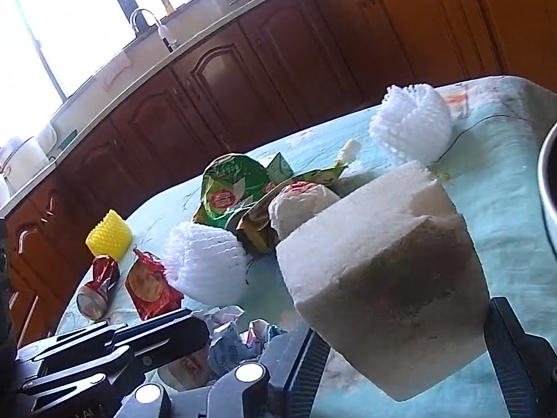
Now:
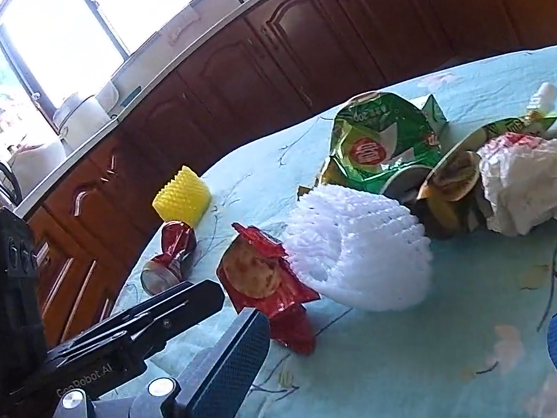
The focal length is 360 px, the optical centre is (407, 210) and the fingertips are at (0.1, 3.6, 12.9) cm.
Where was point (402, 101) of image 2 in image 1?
[250, 160]
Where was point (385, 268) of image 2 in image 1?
[212, 274]
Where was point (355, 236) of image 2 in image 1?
[191, 252]
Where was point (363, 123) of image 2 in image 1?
[222, 178]
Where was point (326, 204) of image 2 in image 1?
[181, 233]
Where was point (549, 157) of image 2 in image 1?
[309, 198]
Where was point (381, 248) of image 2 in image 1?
[208, 260]
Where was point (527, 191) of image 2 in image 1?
[296, 221]
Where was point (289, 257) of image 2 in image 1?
[166, 270]
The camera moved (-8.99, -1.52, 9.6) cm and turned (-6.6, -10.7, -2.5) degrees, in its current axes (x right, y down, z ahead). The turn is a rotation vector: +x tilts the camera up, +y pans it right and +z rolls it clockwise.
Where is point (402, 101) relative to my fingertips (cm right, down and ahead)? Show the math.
Match in image 1: (250, 160)
Lens distortion: too large to triangulate
Depth ≈ 26.9 cm
Right of the camera ≈ -0.4 cm
Down from the camera ≈ -8.4 cm
From the fingertips = (right, down, depth) - fingertips = (-0.4, -8.4, 26.9) - (0.1, 3.6, 12.9) = (-0.5, -12.0, 14.0) cm
Would the fingertips close on that exact spot? no
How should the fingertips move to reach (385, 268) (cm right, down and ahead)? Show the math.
Match in image 1: (212, 274)
Lens distortion: too large to triangulate
Depth ≈ 16.5 cm
Right of the camera = (x - centre x) · depth / focal length = (385 - 407) · 16.5 / 360 = -1.0 cm
Down from the camera = (y - centre y) · depth / focal length = (268 - 210) · 16.5 / 360 = 2.7 cm
From the fingertips = (right, down, depth) - fingertips = (-1.0, 2.7, 16.5) - (0.1, 3.6, 12.9) = (-1.1, -0.9, 3.6) cm
Would the fingertips close on that exact spot? no
